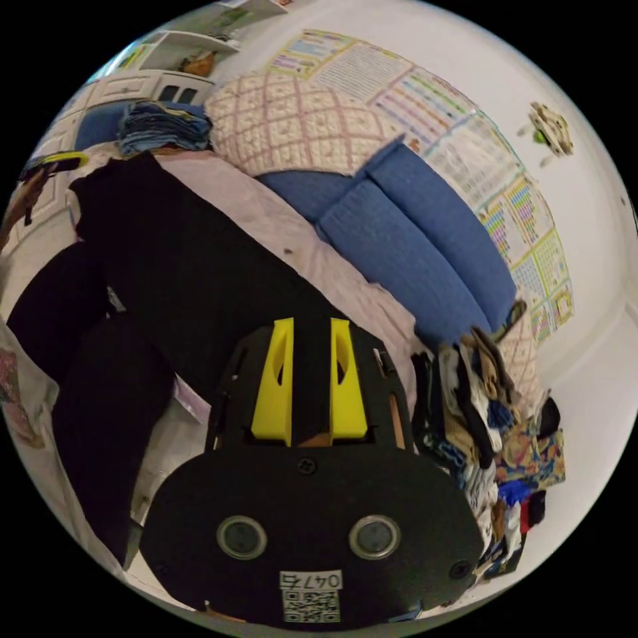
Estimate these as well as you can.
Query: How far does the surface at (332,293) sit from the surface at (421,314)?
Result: ~46.6 cm
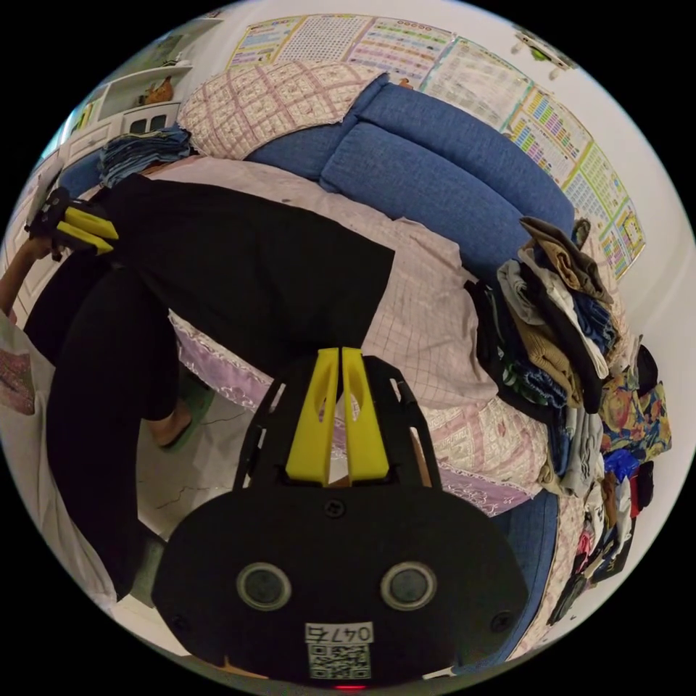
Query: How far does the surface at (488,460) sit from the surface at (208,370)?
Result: ~60.6 cm
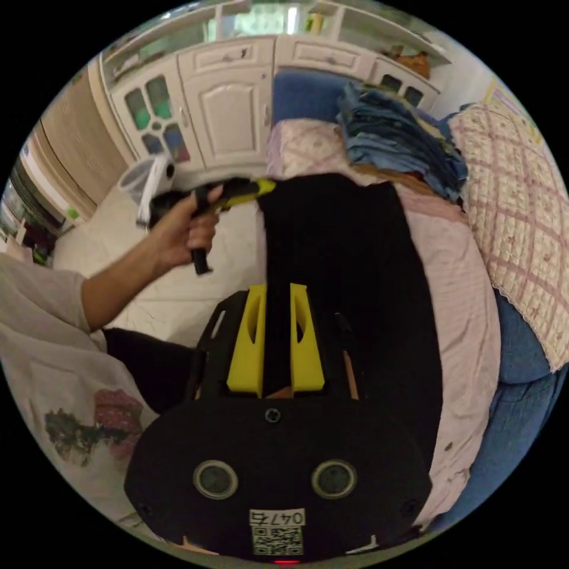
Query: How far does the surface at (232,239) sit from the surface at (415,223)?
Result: ~94.8 cm
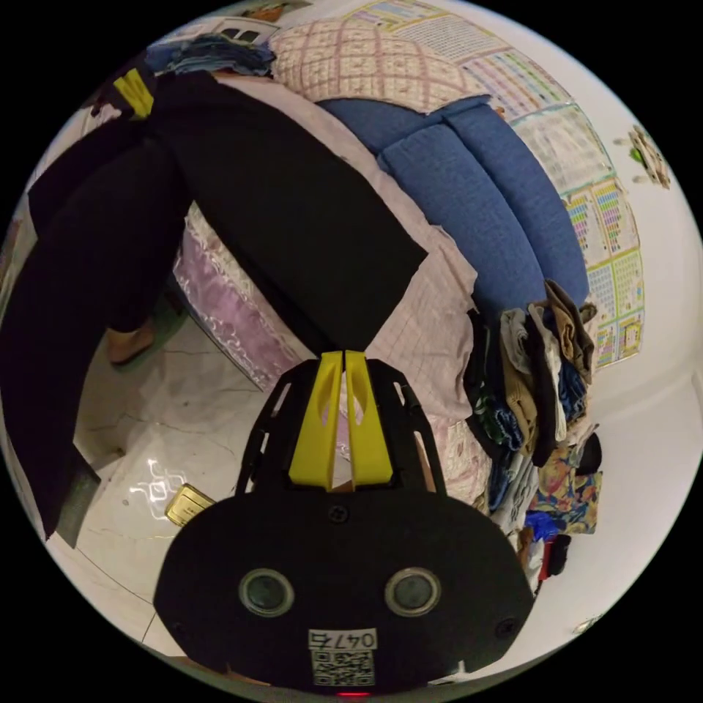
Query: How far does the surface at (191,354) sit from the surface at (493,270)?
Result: ~119.9 cm
